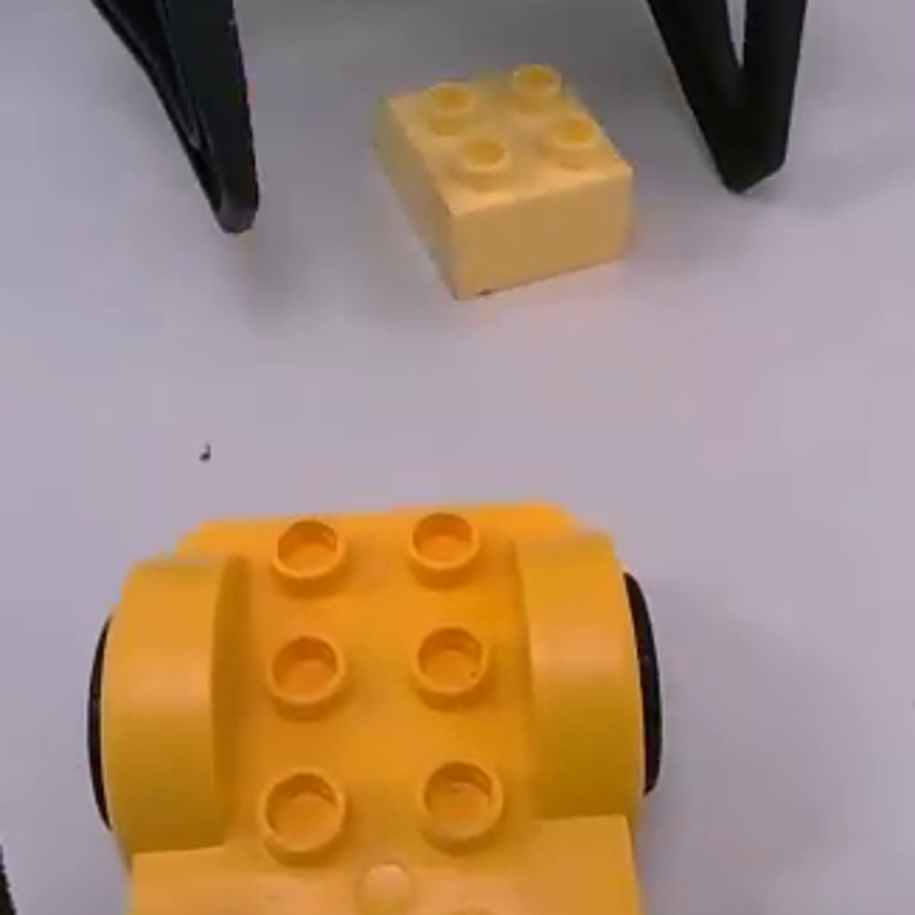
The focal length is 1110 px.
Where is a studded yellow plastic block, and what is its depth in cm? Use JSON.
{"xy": [509, 175], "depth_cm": 18.3}
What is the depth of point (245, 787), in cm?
11.5
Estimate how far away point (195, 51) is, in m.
0.15
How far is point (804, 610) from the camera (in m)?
0.15
